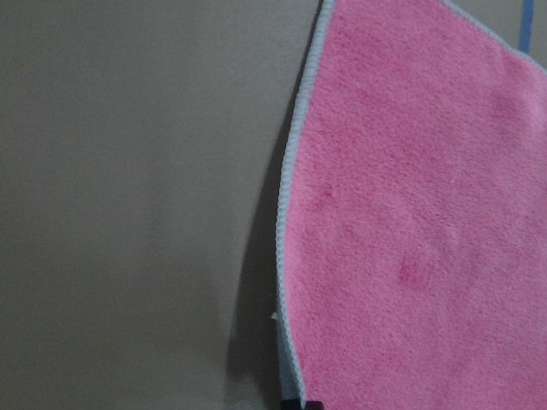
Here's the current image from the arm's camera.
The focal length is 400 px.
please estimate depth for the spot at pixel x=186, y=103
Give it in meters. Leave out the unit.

0.174

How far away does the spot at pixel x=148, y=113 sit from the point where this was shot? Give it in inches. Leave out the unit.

6.6

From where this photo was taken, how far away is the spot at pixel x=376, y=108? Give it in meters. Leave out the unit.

0.207

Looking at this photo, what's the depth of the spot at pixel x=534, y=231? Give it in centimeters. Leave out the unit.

24.7

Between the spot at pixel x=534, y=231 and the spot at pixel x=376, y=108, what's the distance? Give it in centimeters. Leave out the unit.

13.3

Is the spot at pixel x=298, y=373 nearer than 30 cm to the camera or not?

Yes

